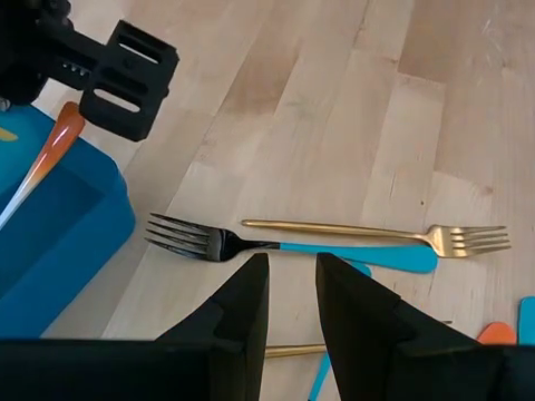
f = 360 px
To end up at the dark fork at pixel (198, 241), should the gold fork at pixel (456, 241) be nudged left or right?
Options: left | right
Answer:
left
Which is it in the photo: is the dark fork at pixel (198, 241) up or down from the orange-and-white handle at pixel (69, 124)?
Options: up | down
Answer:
down
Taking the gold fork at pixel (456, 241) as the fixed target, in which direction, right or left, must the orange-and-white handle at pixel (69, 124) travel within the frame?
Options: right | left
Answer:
right
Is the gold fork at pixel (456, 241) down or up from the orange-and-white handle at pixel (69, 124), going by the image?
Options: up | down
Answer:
down
